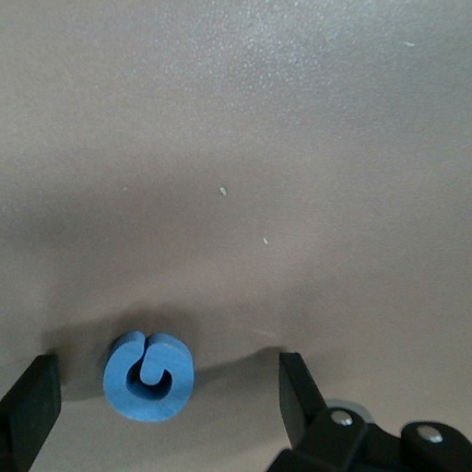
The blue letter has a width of three centimetres.
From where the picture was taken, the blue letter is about fourteen centimetres away.
